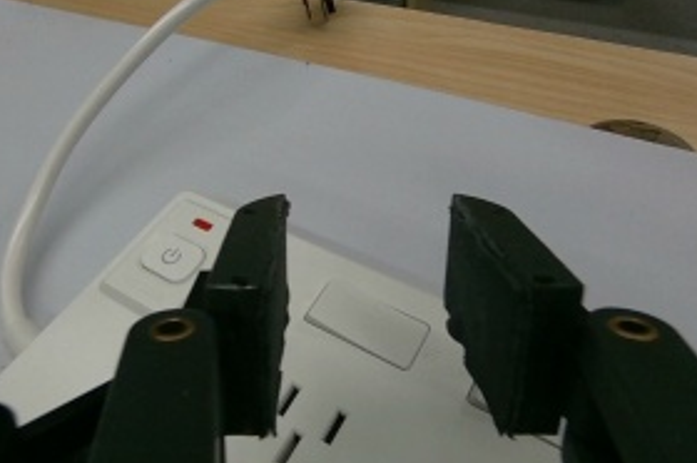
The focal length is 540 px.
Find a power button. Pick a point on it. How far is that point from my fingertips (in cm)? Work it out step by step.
Where the fingertips would meet: pixel (362, 235), depth ≈ 11.2 cm
Power button: pixel (173, 257), depth ≈ 15.4 cm
Ahead = object depth − fingertip depth = 15.4 − 11.2 = 4.2 cm
Right of the fingertips ≈ -5.1 cm
Down from the fingertips ≈ 0.9 cm
Total distance = √(ahead² + right² + down²) = √(4.2² + (-5.1)² + 0.9²) = 6.7 cm
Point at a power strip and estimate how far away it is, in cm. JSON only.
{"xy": [389, 436], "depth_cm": 11.7}
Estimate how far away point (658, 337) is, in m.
0.065
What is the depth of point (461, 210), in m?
0.095
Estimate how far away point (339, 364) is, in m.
0.129
